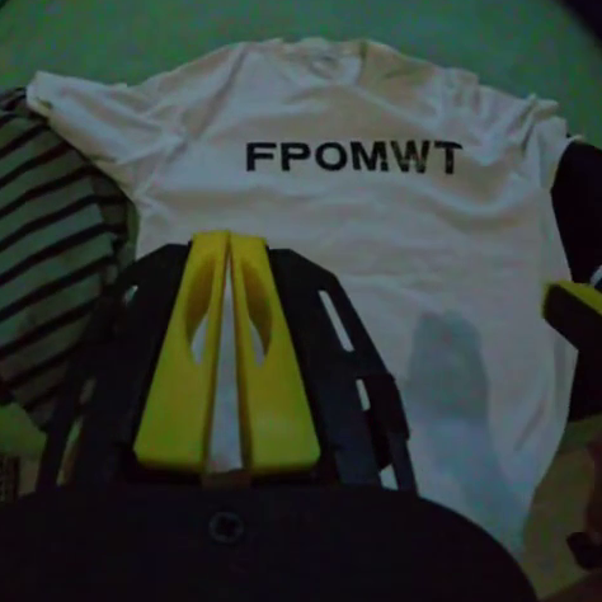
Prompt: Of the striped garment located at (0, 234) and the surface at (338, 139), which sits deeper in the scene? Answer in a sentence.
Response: The surface at (338, 139) lies farther out.

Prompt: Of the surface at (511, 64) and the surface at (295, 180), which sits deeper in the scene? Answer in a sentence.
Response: The surface at (511, 64) lies farther out.

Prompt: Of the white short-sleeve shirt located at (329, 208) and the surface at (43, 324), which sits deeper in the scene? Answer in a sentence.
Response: The white short-sleeve shirt located at (329, 208) lies farther out.

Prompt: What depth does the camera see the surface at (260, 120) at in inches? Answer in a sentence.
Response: It's 26.3 inches away.

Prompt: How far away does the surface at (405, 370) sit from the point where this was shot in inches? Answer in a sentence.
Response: The camera is 23.3 inches from the surface at (405, 370).

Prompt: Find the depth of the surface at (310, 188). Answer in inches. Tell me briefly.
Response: Approximately 25.9 inches.

